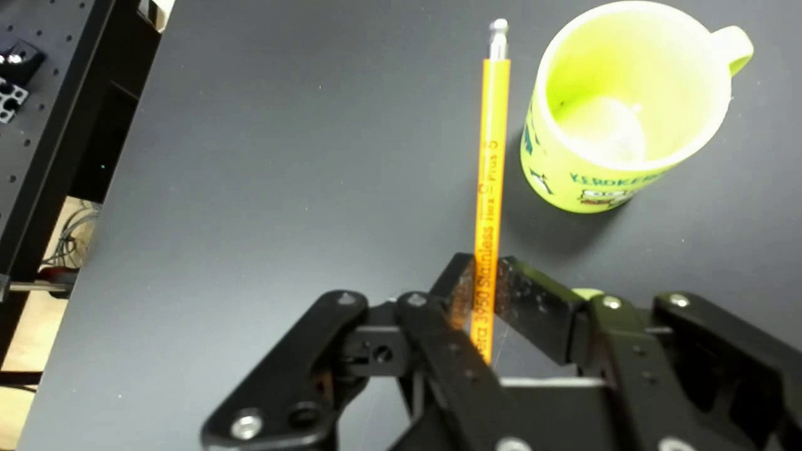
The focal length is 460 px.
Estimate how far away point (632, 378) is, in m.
0.087
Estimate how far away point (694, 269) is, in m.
0.286
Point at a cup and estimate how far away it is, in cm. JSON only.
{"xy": [636, 71], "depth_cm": 26.1}
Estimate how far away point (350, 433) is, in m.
0.092
